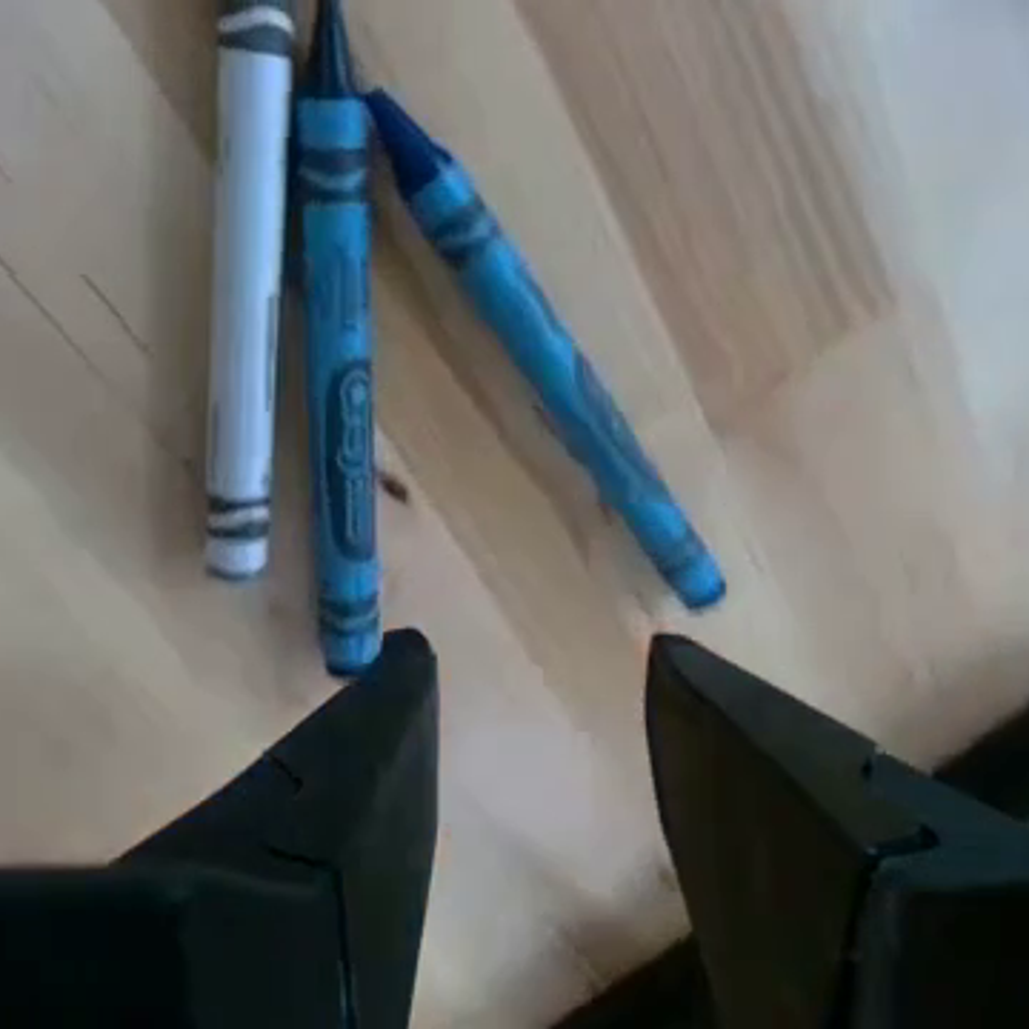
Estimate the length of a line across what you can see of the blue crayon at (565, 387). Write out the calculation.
Physical size: about 9.4 cm
Opposite edges: (372, 92), (707, 603)
Size in pixels = sqrt((707 - 372)^2 + (603 - 92)^2) = 611 px
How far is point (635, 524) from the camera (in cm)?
14.7
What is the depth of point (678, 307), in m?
0.14
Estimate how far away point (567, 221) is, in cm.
13.0
